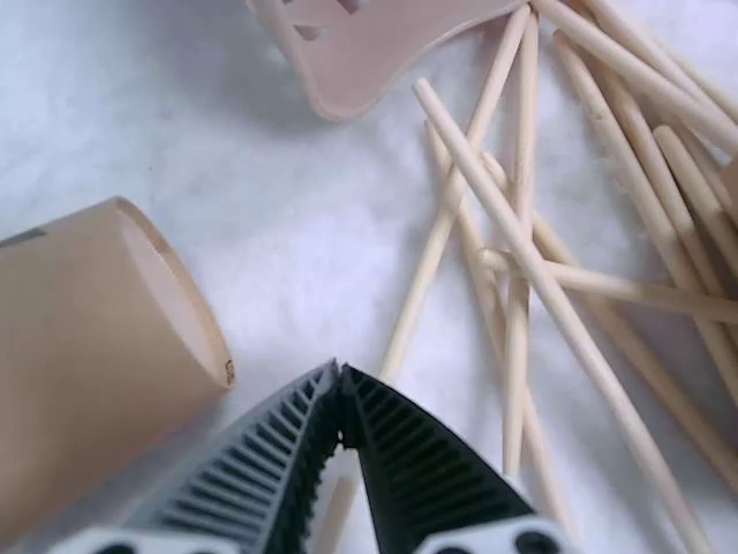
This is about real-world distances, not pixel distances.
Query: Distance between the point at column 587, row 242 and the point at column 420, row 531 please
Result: 0.096 meters
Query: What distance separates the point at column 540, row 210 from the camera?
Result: 0.150 meters
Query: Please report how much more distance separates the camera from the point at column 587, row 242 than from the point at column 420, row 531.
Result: 0.063 meters
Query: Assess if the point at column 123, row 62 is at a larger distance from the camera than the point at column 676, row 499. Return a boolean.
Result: True
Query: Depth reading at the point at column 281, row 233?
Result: 0.156 meters
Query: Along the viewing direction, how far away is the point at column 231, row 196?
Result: 0.160 meters
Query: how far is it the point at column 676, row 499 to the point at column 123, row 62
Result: 0.206 meters
